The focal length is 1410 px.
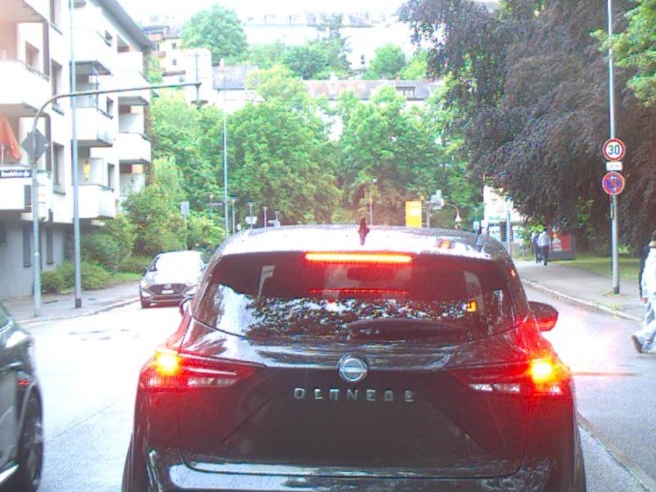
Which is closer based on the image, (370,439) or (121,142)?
(370,439)

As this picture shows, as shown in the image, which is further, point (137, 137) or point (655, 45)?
point (137, 137)

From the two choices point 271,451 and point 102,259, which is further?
point 102,259

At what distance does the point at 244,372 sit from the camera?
5143mm

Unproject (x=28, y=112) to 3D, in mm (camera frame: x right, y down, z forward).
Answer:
(-8841, -3773, 42573)

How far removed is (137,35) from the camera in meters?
71.9

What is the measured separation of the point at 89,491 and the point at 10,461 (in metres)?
0.93

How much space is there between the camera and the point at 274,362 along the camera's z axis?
5.09m

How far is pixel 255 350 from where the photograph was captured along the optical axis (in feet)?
16.8

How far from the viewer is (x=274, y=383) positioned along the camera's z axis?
5101mm

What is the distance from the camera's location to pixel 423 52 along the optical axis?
212 feet

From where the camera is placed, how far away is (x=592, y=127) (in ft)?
143

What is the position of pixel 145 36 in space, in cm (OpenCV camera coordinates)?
(-915, -1012, 7220)

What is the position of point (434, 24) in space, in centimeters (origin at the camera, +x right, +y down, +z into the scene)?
(483, -948, 6336)

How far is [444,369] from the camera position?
5.16 meters

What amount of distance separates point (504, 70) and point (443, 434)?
56.2 meters

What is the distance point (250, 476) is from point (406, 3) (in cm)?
6033

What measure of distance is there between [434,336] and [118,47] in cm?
6201

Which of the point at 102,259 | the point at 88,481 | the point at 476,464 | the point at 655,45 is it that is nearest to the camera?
the point at 476,464

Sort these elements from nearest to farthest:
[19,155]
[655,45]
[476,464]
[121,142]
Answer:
1. [476,464]
2. [655,45]
3. [19,155]
4. [121,142]

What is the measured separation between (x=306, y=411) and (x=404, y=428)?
357 mm

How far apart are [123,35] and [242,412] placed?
212ft

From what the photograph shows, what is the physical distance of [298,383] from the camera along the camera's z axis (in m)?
5.01
